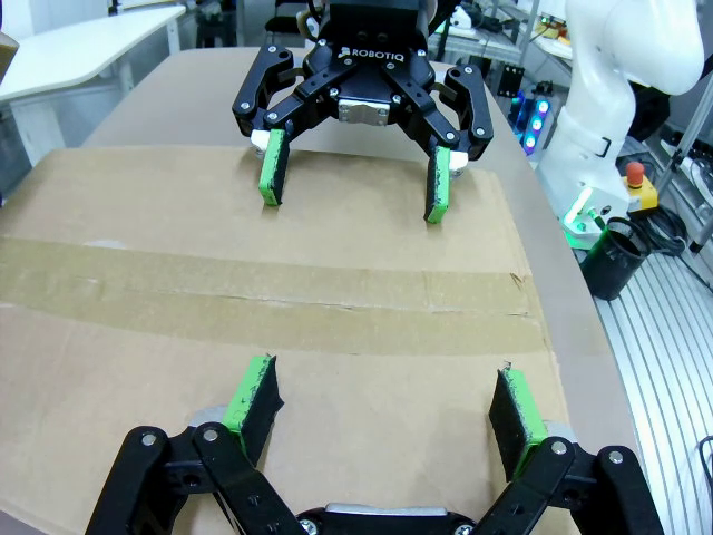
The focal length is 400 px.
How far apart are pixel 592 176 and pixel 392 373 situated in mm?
536

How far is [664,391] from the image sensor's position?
425mm

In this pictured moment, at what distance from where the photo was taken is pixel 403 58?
0.751ft

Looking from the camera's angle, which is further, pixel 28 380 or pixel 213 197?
pixel 213 197

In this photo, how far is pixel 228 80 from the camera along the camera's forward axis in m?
0.57

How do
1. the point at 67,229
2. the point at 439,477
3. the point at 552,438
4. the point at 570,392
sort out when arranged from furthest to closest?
1. the point at 570,392
2. the point at 67,229
3. the point at 439,477
4. the point at 552,438

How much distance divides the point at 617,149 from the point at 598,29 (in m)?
0.19

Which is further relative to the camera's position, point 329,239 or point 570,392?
point 570,392

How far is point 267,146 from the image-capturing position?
211mm

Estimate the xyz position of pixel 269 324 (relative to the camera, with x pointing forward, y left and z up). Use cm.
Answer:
(17.3, 3.8, -2.2)

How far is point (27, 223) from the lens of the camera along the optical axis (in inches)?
7.92

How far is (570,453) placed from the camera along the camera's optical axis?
0.288 ft

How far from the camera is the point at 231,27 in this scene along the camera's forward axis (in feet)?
7.28

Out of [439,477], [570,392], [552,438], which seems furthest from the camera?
[570,392]

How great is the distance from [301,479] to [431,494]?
0.05 m

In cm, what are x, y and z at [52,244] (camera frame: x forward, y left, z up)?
(19.2, 18.1, 1.7)

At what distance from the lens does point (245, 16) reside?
2173 millimetres

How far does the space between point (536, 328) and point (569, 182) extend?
0.47 metres

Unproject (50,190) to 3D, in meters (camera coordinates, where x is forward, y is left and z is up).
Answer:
(0.223, 0.216, 0.059)

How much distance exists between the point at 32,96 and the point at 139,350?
1015 mm

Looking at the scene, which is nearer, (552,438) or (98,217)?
(552,438)

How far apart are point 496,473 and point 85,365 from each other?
6.98 inches

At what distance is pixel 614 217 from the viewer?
52.6cm
